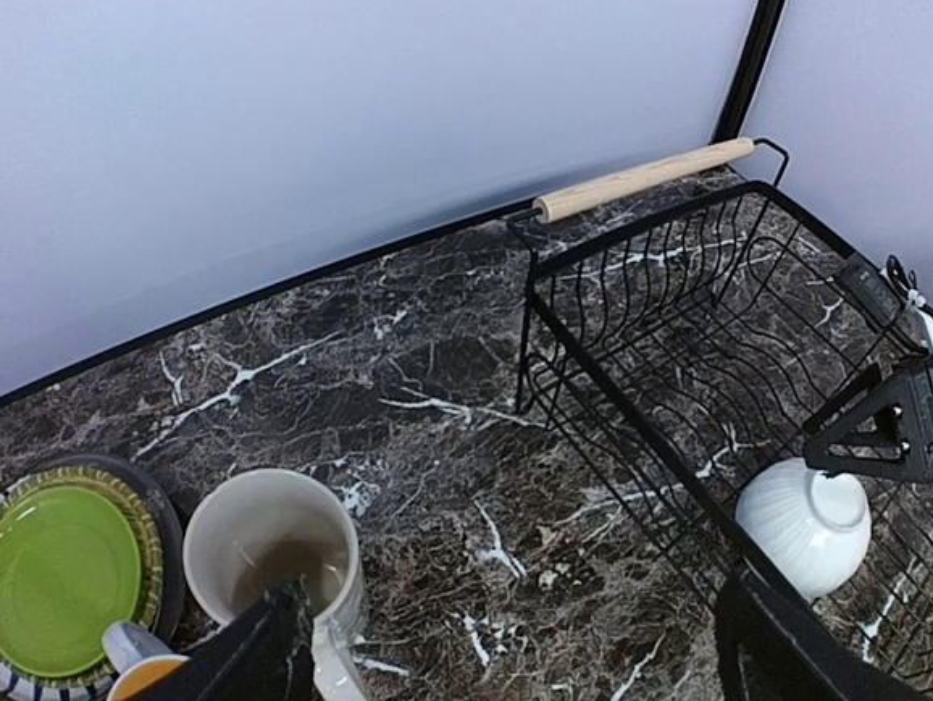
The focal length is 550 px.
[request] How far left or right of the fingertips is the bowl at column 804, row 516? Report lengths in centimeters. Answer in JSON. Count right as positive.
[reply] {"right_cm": 20.3}
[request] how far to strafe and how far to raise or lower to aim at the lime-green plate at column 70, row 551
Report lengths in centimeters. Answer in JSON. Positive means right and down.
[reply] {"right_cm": -31.8, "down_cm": 18.8}
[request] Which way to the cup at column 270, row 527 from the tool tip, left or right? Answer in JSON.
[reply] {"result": "left"}
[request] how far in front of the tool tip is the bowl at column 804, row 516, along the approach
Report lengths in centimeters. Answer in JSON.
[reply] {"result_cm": 17.9}
